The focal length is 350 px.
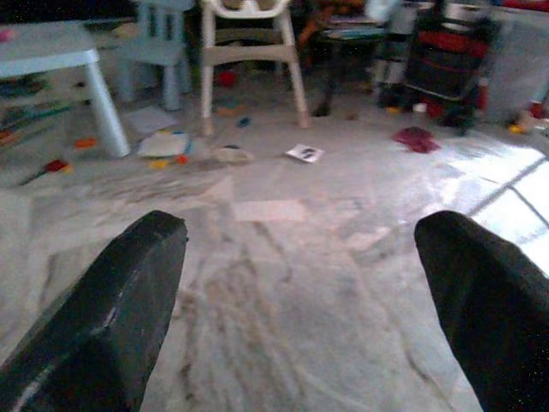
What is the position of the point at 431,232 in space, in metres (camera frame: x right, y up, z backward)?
(0.042, -0.008, -0.094)

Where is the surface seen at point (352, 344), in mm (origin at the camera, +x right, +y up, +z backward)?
(197, -363, -893)

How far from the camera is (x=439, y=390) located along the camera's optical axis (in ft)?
2.69

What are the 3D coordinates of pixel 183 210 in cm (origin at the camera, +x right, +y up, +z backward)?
(-33.1, -2.5, -122.9)

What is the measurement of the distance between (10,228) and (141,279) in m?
1.36

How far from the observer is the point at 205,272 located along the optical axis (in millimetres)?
1034

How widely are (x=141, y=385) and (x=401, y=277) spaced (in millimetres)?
1089

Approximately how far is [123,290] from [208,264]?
102.5 centimetres

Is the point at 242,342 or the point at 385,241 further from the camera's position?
the point at 385,241

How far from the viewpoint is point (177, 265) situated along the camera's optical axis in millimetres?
94

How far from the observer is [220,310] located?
94.6 cm

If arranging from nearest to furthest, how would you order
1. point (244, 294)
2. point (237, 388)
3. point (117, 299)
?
point (117, 299) < point (237, 388) < point (244, 294)

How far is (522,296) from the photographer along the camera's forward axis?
0.06 meters

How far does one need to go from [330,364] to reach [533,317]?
0.88 metres

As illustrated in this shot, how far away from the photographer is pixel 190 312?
0.94m

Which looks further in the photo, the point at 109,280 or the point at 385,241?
the point at 385,241

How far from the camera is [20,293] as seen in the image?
95.3 centimetres

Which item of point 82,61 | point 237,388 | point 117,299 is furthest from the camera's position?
point 82,61

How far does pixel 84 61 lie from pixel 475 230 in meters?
1.43

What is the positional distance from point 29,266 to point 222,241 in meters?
0.57

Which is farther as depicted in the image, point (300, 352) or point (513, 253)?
point (300, 352)

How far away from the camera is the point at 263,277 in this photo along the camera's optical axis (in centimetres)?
103.2

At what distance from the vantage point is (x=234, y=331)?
90.3 cm
